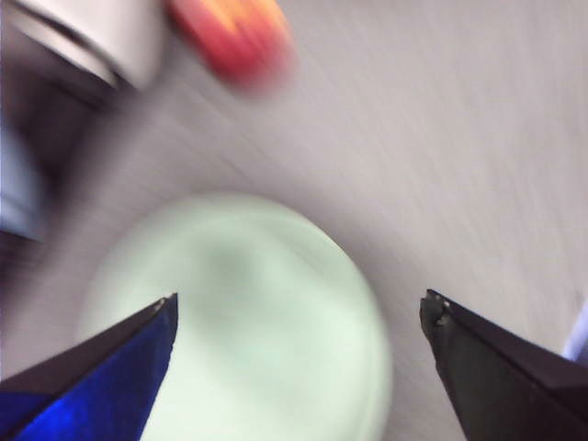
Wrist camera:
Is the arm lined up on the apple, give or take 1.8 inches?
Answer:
No
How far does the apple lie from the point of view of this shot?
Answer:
Roughly 12.1 inches.
